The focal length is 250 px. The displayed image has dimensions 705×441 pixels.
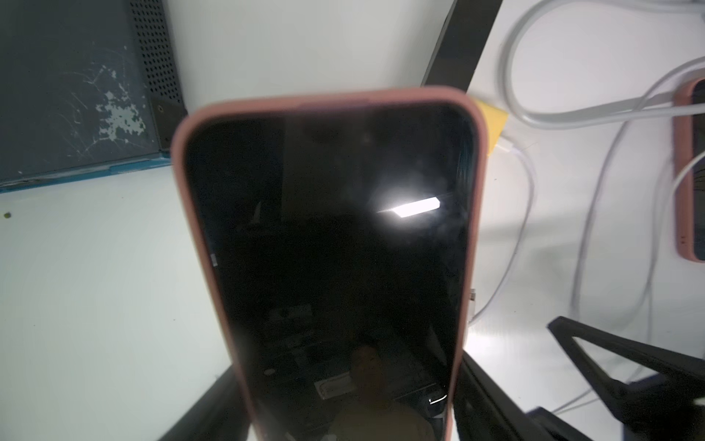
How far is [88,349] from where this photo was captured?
10.84 inches

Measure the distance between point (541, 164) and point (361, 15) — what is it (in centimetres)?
20.8

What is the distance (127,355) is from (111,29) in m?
0.298

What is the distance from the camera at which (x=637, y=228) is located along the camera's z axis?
0.741 ft

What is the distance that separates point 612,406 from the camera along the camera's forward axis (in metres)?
0.179

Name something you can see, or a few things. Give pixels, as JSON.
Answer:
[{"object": "phone", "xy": [328, 244]}]

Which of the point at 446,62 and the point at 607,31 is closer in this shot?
the point at 446,62

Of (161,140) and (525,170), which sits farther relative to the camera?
(525,170)

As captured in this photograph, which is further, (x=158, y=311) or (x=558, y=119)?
(x=158, y=311)

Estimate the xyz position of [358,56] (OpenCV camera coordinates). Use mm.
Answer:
(6, -141, 228)

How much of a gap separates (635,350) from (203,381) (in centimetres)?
37.7

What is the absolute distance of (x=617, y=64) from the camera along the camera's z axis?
0.705 ft

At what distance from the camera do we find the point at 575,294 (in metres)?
0.234

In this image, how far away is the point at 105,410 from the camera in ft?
0.924

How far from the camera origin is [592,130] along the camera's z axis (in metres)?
0.221

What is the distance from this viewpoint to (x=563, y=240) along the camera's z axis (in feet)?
0.756

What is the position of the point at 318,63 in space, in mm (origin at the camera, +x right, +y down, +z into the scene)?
(-31, -136, 231)

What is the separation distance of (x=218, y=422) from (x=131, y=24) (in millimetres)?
268
